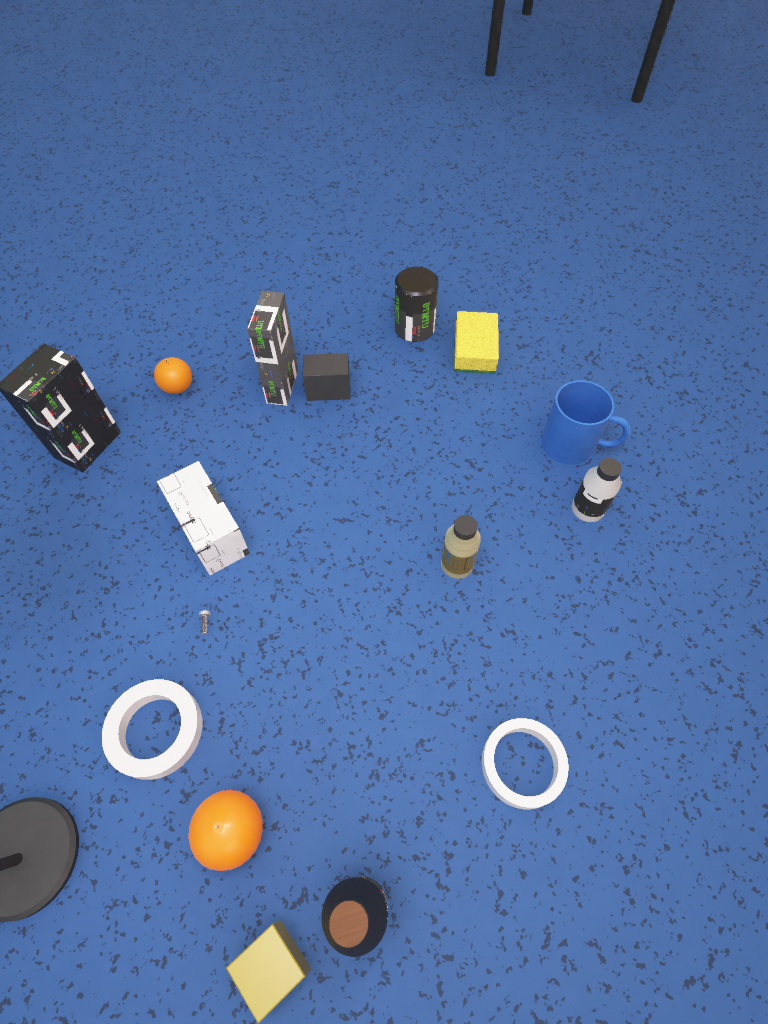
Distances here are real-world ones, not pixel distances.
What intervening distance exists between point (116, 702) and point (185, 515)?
0.252m

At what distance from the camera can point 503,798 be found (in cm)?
70.7

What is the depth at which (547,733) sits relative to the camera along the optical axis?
73.8 centimetres

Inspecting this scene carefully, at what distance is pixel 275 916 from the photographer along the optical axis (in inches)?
26.24

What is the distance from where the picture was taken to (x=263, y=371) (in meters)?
0.967

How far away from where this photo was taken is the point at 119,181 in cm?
136.7

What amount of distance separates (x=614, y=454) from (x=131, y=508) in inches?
29.99

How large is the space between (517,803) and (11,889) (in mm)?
566

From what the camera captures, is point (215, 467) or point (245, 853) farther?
point (215, 467)

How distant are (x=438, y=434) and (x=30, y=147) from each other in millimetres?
1259

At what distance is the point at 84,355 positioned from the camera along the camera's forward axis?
1096 mm

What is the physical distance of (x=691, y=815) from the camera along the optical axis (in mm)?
713

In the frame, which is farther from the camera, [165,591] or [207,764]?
[165,591]

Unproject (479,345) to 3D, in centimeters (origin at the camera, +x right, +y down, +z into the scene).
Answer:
(16.4, -28.6, 104.8)

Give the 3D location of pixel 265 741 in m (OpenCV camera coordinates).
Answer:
(-0.148, 0.286, 0.759)

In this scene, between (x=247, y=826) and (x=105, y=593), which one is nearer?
(x=247, y=826)

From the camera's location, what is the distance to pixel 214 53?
1.668 metres
